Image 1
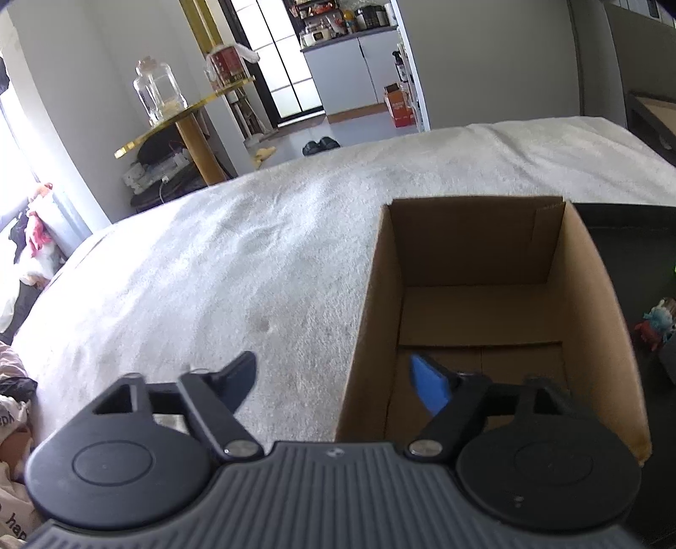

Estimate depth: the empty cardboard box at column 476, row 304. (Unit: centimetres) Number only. 25.0
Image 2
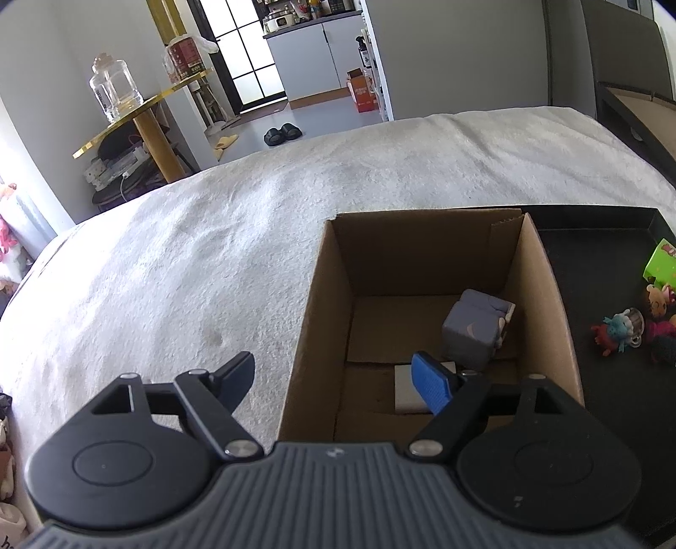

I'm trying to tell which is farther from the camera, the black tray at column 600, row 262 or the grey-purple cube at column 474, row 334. black tray
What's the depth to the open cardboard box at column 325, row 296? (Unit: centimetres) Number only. 20.7
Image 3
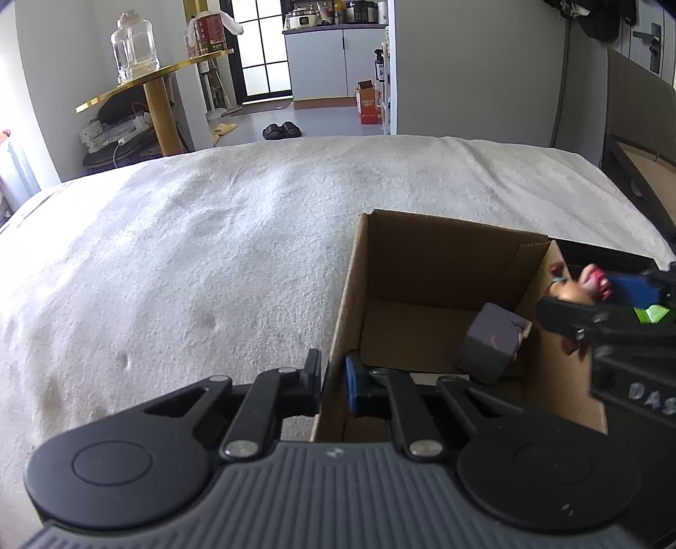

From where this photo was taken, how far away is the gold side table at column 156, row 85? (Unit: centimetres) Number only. 73.9
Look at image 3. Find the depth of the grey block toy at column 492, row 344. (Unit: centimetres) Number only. 18.8
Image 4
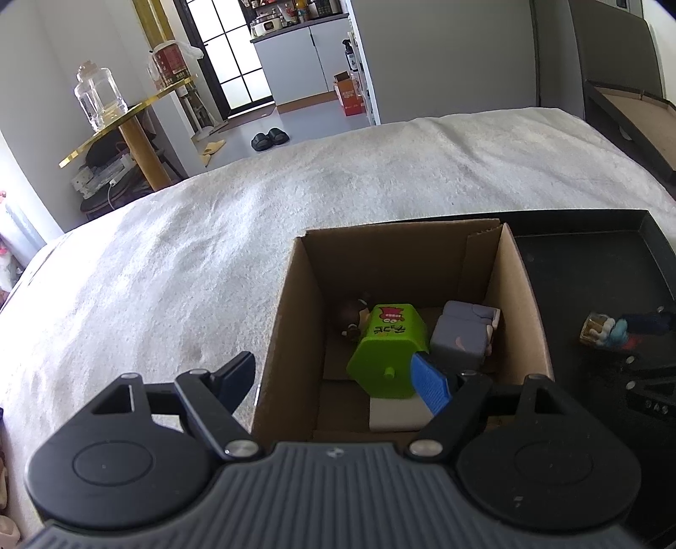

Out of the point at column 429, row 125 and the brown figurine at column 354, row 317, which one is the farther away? point at column 429, row 125
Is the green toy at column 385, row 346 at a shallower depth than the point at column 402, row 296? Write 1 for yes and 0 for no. 1
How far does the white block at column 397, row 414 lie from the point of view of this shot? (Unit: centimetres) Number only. 19.5
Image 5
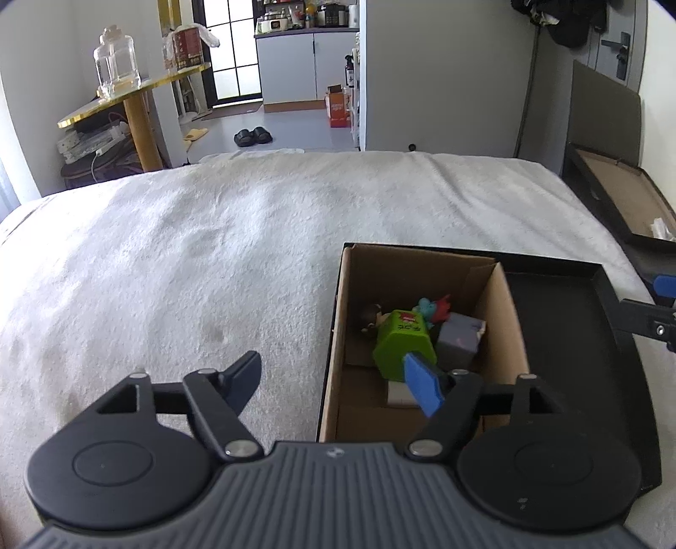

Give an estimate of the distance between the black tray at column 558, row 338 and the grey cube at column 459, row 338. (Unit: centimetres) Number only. 17.3
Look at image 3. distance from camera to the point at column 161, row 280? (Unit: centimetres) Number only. 33.7
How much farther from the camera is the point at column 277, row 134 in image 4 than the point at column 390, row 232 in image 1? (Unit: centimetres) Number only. 166.3
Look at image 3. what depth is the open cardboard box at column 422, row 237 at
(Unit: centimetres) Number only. 22.2
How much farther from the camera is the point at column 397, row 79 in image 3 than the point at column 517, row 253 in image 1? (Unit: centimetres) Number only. 100.7
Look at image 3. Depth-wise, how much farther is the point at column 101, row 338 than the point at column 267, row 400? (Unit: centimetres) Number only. 20.1
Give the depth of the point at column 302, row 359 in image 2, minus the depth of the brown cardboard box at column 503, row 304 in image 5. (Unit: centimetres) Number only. -9.1
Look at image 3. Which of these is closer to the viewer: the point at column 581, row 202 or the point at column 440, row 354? point at column 440, row 354
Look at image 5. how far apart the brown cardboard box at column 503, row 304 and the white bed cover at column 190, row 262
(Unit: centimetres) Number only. 41.4
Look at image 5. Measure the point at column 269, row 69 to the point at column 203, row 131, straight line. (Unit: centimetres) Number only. 77.6
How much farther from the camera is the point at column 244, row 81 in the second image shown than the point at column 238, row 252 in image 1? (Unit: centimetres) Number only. 220.5
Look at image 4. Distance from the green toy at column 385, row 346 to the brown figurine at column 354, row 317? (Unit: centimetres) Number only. 6.3
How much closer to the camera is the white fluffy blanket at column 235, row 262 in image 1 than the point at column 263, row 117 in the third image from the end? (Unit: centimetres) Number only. 193.9
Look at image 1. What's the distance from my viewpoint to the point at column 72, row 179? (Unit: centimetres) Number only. 113.1
